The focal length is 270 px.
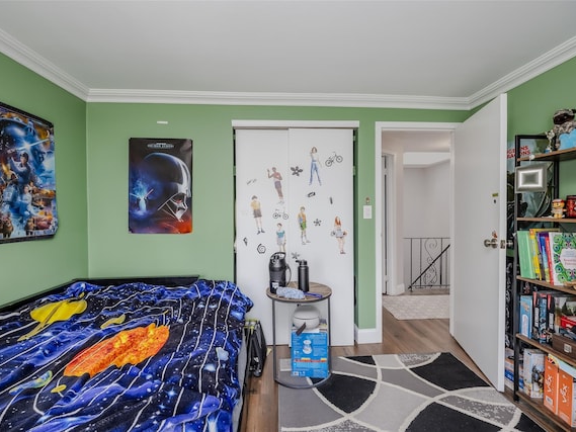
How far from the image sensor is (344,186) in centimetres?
278

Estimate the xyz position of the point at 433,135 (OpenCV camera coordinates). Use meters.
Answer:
(2.08, -1.16, 3.90)

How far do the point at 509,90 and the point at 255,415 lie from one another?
3283 millimetres

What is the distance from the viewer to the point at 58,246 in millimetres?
2211

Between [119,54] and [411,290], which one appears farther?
[411,290]

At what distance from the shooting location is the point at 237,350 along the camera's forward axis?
5.06 feet

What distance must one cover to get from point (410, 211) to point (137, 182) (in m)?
6.25

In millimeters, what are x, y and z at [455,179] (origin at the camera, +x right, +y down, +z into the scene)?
(1667, -364, 2727)

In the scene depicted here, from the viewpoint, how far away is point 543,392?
1864mm

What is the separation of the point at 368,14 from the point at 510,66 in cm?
143

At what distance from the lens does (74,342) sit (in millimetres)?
1452

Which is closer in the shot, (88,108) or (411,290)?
(88,108)

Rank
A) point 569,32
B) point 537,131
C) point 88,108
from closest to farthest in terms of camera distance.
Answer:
point 569,32
point 537,131
point 88,108

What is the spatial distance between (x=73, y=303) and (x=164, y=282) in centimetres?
67

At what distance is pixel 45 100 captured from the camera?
2090mm

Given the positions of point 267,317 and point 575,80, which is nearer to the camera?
point 575,80

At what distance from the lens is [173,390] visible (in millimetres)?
1064

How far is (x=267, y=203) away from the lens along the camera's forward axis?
2751mm

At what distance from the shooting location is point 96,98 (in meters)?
2.55

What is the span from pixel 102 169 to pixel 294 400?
8.50 feet

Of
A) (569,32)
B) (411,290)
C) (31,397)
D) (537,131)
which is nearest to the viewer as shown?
(31,397)

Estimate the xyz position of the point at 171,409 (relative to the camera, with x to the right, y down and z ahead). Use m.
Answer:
(-0.41, 0.69, 0.96)

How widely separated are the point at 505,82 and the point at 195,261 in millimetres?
3212
